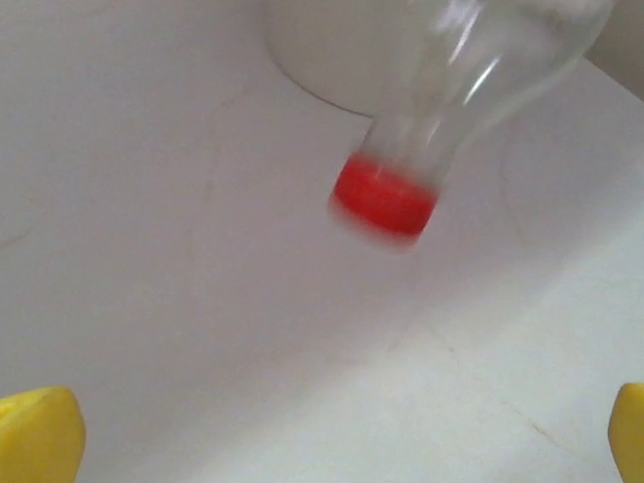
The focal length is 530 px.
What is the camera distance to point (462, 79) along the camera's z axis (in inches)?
5.33

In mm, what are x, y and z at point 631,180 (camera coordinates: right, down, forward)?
(308, -61, 512)

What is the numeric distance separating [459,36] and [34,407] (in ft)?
0.399

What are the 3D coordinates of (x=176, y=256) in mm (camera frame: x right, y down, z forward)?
(-99, 10, 363)

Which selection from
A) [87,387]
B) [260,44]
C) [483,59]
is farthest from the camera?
[260,44]

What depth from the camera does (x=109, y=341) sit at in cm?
32.2

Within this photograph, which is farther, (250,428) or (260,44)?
(260,44)

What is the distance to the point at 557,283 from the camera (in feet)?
1.368

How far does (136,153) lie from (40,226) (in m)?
0.089

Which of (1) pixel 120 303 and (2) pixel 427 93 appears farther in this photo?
(1) pixel 120 303

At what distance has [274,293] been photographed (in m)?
0.363

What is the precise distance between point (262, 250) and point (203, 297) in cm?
5.5

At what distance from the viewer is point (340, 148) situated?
45.5cm

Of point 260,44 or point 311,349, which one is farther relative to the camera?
point 260,44

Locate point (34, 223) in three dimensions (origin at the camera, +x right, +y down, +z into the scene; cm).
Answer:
(-19.3, -1.2, 35.6)

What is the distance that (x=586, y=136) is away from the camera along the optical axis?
54.0 centimetres

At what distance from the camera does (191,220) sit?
15.06 inches

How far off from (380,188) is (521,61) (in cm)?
4.9

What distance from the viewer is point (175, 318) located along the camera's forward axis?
0.338 metres

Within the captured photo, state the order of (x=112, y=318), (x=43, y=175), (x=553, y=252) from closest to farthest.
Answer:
(x=112, y=318)
(x=43, y=175)
(x=553, y=252)

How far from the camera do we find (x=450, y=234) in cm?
42.4

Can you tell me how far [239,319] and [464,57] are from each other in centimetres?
25.2

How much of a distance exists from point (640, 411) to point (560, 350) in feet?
1.063
